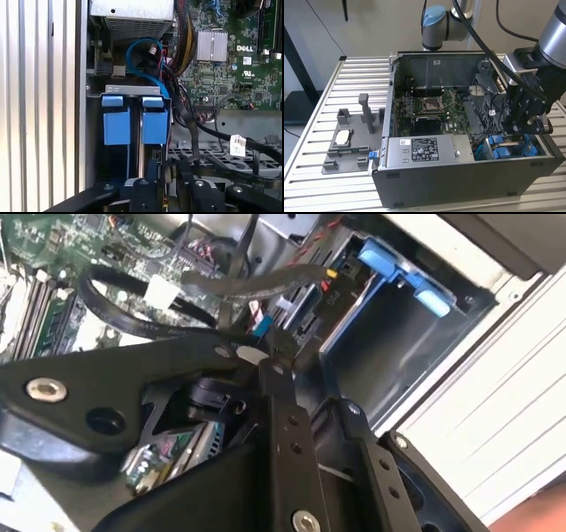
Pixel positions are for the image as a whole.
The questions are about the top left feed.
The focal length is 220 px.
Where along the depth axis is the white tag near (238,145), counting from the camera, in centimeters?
Roughly 19.1 centimeters.
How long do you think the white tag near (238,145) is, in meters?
It measures roughly 0.019 meters.
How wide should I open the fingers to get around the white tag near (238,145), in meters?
Maybe 0.013 meters.
